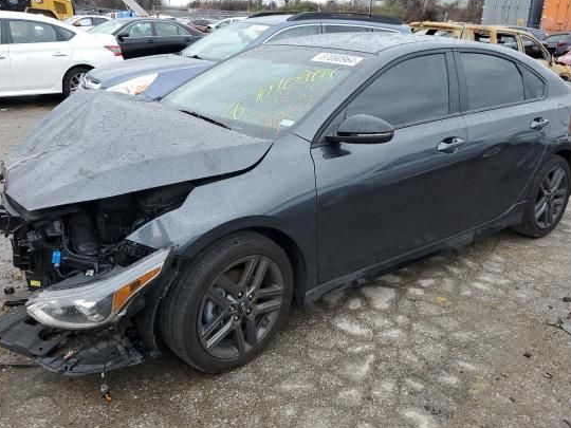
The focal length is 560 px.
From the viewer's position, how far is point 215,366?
2786mm

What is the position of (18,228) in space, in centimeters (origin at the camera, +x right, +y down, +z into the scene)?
(-132, 7, 278)

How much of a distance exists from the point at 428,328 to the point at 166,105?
2.20 metres

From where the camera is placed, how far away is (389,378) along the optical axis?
2875 mm

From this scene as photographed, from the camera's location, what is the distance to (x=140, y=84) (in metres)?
6.63

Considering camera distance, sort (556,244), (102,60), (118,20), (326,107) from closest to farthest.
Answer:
(326,107) → (556,244) → (102,60) → (118,20)

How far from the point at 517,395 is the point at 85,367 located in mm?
2084

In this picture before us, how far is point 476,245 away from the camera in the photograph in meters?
4.57

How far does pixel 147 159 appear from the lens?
2648 mm

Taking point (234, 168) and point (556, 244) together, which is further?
point (556, 244)

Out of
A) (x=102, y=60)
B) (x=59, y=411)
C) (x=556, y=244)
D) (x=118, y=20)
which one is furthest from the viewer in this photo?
(x=118, y=20)

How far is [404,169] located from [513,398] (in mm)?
1373

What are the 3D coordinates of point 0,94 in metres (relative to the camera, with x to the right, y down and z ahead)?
(-4.85, -2.03, 9.54)

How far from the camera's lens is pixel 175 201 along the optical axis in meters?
2.68

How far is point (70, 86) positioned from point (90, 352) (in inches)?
344

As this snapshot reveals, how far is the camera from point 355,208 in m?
3.10

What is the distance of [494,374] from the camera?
293 cm

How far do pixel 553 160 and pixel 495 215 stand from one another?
2.66ft

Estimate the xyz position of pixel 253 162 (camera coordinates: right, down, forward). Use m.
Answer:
(-0.16, -0.26, 2.80)

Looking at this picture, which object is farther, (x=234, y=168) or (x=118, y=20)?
(x=118, y=20)

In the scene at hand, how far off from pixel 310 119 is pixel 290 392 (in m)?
1.43

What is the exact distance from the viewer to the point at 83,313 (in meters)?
2.34

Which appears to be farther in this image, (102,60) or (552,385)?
(102,60)
